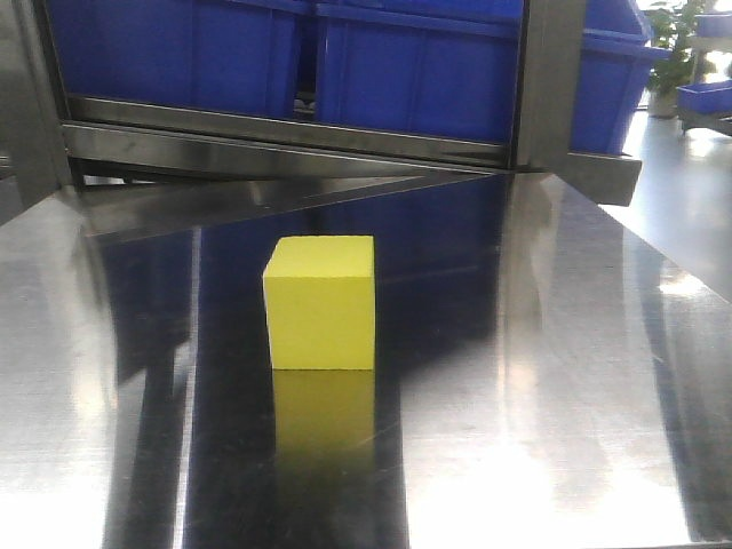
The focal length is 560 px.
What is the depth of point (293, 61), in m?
0.78
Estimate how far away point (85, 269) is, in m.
0.75
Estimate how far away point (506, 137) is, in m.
0.78
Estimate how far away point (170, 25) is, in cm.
74.2
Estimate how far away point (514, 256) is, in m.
0.77
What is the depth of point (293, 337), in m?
0.32
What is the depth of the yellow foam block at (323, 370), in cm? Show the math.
Endpoints: (272, 370), (374, 370)
True span ≈ 5.9 cm
Apparent span = 374 - 272 = 102 px
Depth = focal length × true span / apparent span = 560 × 5.9 / 102 = 32.4 cm
